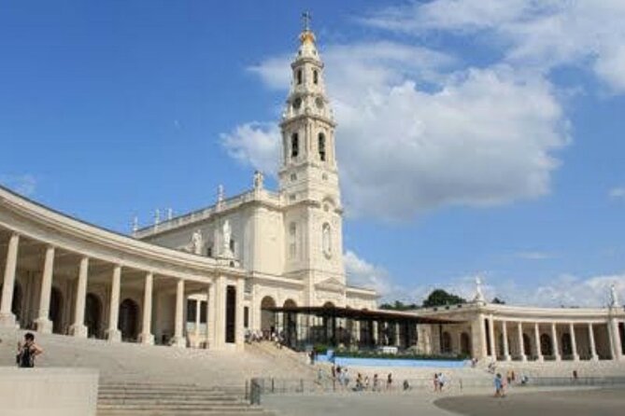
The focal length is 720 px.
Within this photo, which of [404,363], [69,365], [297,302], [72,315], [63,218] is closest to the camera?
[69,365]

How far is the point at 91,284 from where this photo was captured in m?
54.9

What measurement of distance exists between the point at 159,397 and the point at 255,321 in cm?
4544

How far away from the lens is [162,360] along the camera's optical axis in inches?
1649

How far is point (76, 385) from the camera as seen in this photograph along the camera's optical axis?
1894cm

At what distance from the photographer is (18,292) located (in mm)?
47844

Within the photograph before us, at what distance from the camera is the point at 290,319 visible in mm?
66250

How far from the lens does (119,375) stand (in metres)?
35.0

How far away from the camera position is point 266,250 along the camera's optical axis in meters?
77.2

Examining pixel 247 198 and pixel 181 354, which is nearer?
pixel 181 354

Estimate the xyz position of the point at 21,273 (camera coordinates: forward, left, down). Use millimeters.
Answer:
(47812, 19341, 4370)

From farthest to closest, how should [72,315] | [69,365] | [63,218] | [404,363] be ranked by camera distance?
[404,363], [72,315], [63,218], [69,365]

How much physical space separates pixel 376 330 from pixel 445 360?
10918 mm

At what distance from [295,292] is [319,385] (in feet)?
98.7

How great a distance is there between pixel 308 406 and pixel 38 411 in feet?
44.0

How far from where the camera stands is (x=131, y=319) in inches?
2338

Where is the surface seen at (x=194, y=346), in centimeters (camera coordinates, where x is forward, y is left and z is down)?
(5750, 939, 1107)

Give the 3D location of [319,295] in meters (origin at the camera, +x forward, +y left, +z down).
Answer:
(76.62, -0.79, 9.29)

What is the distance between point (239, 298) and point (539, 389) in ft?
79.5

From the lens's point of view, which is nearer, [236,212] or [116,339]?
[116,339]

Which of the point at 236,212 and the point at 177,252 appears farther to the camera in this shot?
the point at 236,212

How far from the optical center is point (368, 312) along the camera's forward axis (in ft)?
216

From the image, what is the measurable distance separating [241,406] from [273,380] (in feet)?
44.7
